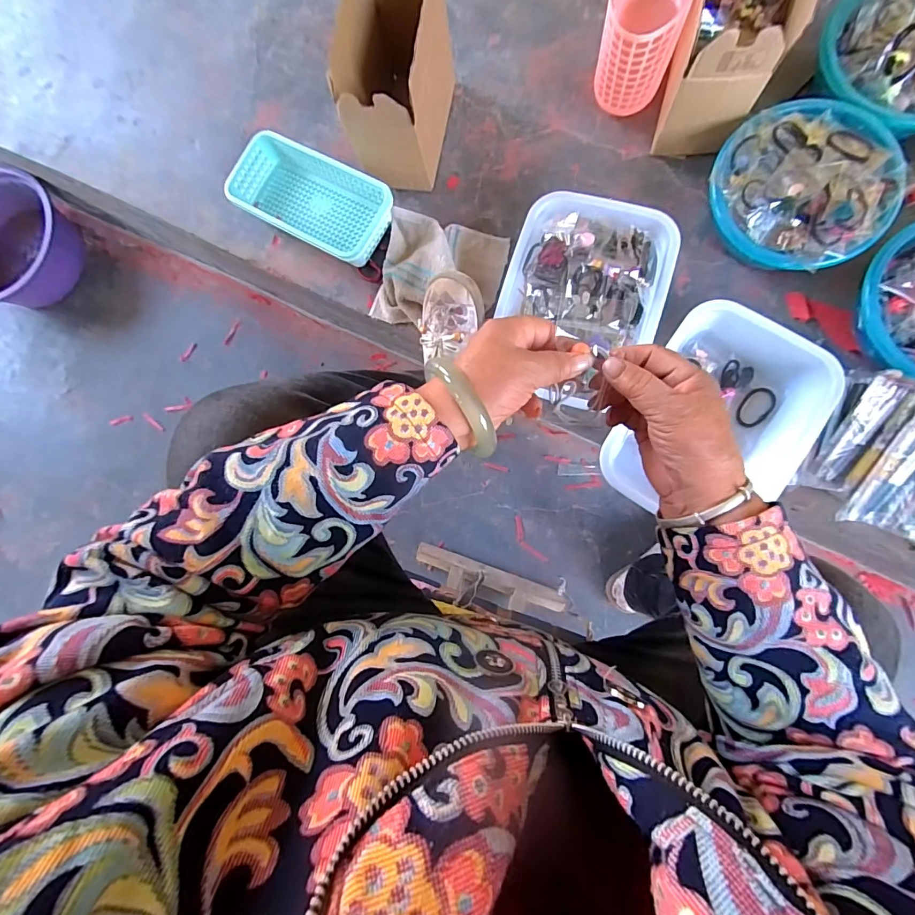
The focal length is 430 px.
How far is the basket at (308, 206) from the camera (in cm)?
68.6
